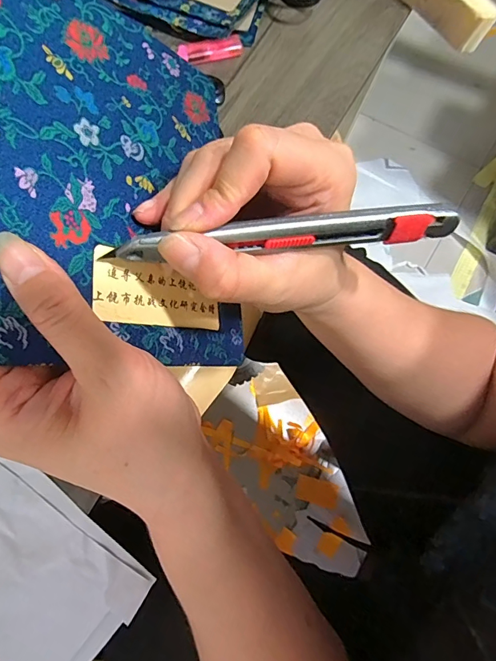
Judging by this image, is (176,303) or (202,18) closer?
(176,303)

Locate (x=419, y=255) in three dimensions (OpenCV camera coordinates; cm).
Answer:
(42.8, -20.3, 121.1)

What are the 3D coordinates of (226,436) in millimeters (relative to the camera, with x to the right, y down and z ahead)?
(-65, 246, 998)

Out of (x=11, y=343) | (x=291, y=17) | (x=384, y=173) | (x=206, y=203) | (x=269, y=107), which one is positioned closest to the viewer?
(x=11, y=343)

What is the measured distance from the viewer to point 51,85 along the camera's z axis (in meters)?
0.159

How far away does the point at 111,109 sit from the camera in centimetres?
18.3

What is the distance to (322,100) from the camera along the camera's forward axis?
0.420 m

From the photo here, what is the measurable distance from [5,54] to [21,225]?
0.068m

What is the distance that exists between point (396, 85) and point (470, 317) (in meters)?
1.354

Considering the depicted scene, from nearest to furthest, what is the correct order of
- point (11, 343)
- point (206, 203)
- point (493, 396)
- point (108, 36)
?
point (11, 343) < point (206, 203) < point (108, 36) < point (493, 396)

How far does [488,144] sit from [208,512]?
5.405 ft

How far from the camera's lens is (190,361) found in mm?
202

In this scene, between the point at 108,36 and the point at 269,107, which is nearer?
the point at 108,36

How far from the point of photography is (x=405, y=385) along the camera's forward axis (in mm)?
321

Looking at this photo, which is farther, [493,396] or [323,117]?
[323,117]

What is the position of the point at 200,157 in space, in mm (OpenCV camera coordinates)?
(-22, -71, 169)

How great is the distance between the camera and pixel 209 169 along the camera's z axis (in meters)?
0.167

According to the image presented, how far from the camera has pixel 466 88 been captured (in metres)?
1.462

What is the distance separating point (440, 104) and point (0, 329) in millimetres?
1652

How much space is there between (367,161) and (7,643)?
1387 millimetres

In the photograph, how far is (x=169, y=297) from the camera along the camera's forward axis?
0.196 metres

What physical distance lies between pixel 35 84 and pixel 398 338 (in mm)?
247

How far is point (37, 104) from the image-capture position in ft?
0.501
